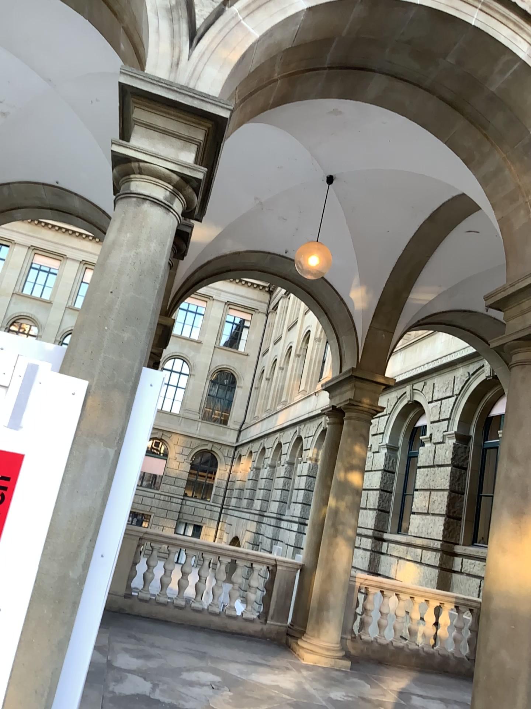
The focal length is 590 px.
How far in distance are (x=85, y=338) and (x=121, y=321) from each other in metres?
0.19

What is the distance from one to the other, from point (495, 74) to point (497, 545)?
3.22m

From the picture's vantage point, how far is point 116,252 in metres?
3.04

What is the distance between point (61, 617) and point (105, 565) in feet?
1.55

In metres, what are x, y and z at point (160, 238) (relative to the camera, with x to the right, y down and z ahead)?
(-0.55, -0.57, 3.10)

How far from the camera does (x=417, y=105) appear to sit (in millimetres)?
4703

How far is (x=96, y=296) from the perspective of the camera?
2982 millimetres

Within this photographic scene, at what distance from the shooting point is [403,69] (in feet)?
14.6

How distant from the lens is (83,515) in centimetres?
279

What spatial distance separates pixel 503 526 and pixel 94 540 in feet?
8.58

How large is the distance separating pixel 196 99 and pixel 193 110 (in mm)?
58

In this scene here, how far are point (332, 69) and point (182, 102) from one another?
178 cm

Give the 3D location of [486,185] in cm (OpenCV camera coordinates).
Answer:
(182, -132, 482)

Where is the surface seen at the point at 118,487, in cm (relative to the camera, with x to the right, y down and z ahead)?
(-73, 71, 296)

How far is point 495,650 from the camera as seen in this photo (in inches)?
152

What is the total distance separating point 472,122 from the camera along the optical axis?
14.9 feet

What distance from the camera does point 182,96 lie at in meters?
3.14

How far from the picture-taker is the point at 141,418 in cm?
321
